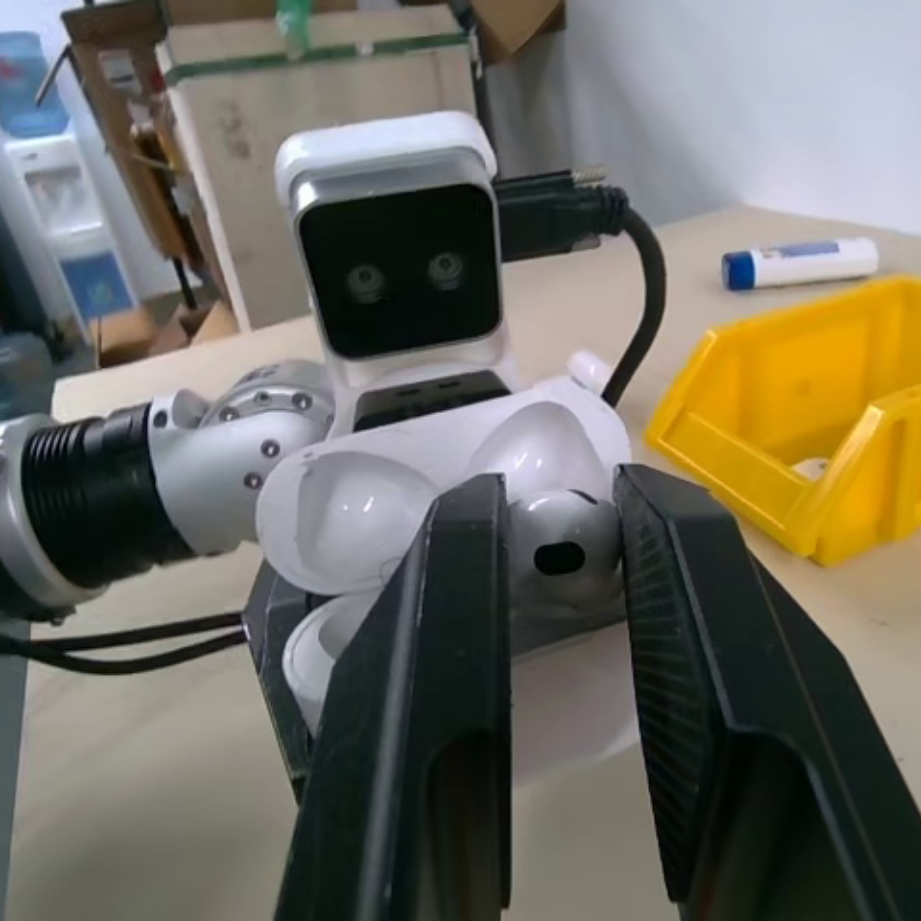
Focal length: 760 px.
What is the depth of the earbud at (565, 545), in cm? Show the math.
Real span ≈ 1.5 cm
Edges: (565, 490), (565, 605)
Span in pixels = 605 - 490 = 115 px
Distance from the camera = focal length * real span / span in pixels = 760 * 1.5 / 115 = 9.9 cm
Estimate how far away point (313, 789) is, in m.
0.057
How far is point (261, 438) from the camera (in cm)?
22.7
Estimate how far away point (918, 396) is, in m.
0.294
